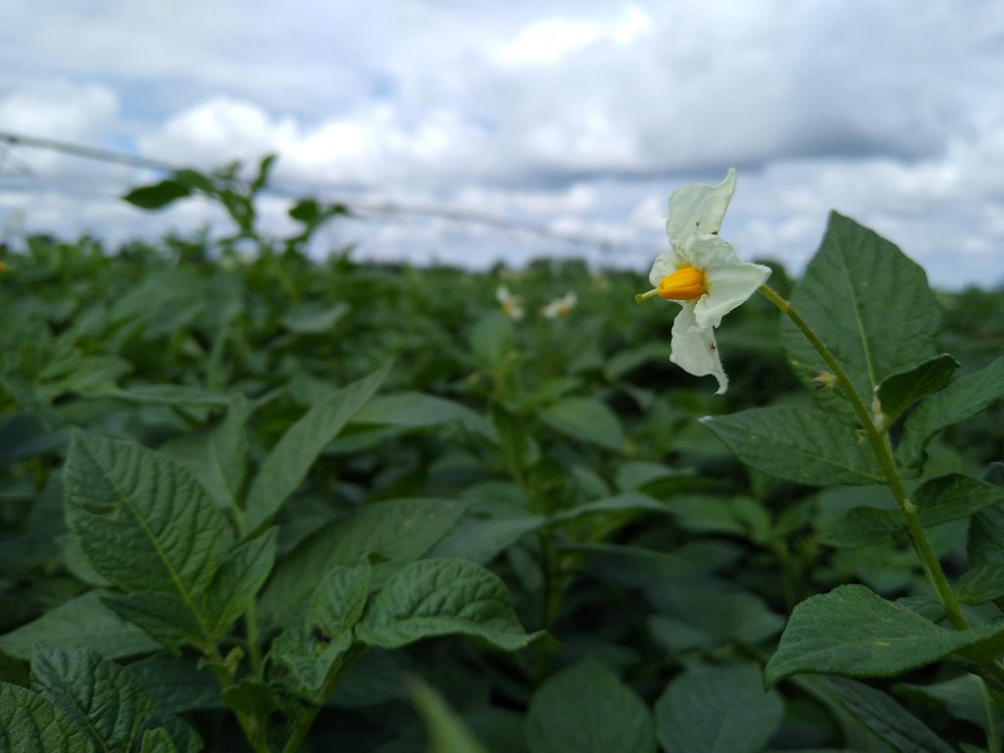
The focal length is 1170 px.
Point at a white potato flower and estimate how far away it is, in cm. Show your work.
Pixel: (702, 276)
Edges: (702, 185), (716, 392)
Span in pixels = sqrt((716 - 702)**2 + (392 - 185)**2) = 207 px
True span ~ 3.4 cm
Distance from the camera = focal length * true span / span in pixels = 1170 * 3.4 / 207 = 19.2 cm
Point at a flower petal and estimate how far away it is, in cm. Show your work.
Pixel: (696, 348)
Edges: (677, 315), (721, 393)
Span in pixels = sqrt((721 - 677)**2 + (393 - 315)**2) = 90 px
True span ~ 1.5 cm
Distance from the camera = focal length * true span / span in pixels = 1170 * 1.5 / 90 = 19.5 cm
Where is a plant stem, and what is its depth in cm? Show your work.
Pixel: (886, 466)
Edges: (766, 285), (968, 626)
Span in pixels = sqrt((968 - 766)**2 + (626 - 285)**2) = 396 px
True span ~ 6.1 cm
Distance from the camera = focal length * true span / span in pixels = 1170 * 6.1 / 396 = 18.0 cm
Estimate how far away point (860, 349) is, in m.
0.20
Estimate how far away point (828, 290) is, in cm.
21.0
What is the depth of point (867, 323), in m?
0.20
